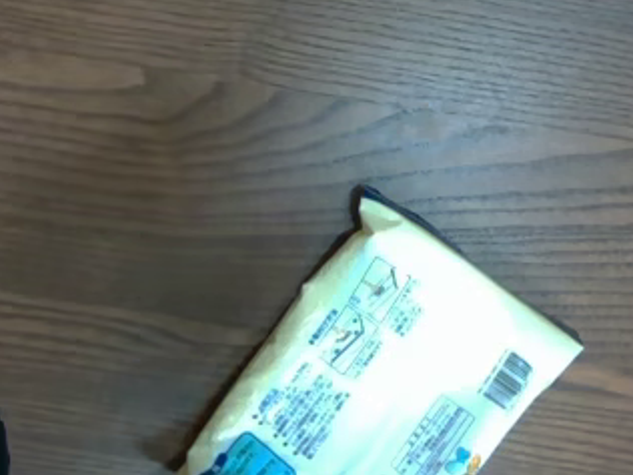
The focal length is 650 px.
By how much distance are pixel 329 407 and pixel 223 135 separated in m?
0.147

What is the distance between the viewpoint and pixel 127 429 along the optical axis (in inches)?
13.79

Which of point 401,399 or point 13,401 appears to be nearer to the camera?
point 401,399

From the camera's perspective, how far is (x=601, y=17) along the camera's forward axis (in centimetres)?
33.1

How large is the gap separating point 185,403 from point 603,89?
27.6 centimetres

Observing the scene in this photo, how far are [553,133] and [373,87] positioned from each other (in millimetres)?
98

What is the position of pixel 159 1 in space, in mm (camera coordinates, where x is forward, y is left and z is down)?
(325, 79, -119)

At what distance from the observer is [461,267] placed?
0.316 m

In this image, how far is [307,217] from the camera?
339mm

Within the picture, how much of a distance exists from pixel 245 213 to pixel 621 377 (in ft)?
0.731

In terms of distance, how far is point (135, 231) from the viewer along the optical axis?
0.338 m

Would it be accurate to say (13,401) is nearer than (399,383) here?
No

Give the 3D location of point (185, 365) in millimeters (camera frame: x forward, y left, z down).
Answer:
(347, 69, 67)

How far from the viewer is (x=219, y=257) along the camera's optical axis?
0.341m

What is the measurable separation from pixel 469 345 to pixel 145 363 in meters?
0.167

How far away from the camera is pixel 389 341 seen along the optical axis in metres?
0.321

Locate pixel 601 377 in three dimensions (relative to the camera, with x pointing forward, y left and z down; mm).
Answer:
(353, -156, 76)

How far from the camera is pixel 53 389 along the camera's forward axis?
1.138 ft

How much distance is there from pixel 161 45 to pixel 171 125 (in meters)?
0.041

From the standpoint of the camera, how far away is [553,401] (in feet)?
1.162
